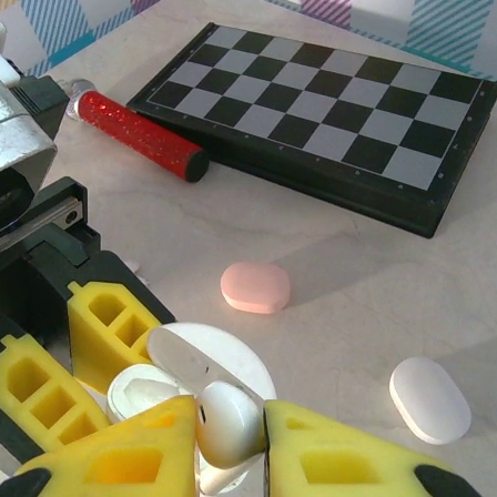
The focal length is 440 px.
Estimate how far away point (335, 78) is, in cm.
47.0
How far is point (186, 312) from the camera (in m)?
0.392
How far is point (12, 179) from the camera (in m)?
0.099
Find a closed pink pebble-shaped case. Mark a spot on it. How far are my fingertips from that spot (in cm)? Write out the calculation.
Where the fingertips would meet: pixel (231, 423), depth ≈ 9.3 cm
Closed pink pebble-shaped case: pixel (255, 287), depth ≈ 36.6 cm
Ahead = object depth − fingertip depth = 36.6 − 9.3 = 27.3 cm
Right of the fingertips ≈ 2.5 cm
Down from the fingertips ≈ -1.1 cm
Straight-line distance = √(ahead² + right² + down²) = √(27.3² + 2.5² + (-1.1)²) = 27.4 cm
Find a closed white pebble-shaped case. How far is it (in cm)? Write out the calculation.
Pixel: (429, 401)
Edges: (403, 418), (455, 383)
Size in the image = √((455 − 403)² + (418 − 383)²) = 63 px
True size ≈ 4.3 cm
Depth = focal length × true size ÷ size in the image = 440 × 4.3 ÷ 63 = 30.0 cm
